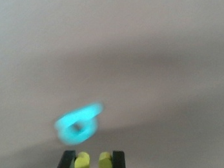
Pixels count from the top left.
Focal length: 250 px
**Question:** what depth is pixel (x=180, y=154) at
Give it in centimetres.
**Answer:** 21.8 centimetres

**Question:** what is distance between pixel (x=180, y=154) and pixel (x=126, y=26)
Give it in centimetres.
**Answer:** 11.9 centimetres

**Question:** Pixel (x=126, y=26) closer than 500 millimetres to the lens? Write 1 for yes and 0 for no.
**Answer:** 1

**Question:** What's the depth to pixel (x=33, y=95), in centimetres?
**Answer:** 19.1 centimetres

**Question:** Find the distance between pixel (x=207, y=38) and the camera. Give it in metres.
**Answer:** 0.199 metres

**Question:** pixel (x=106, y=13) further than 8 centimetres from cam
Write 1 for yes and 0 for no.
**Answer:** 1

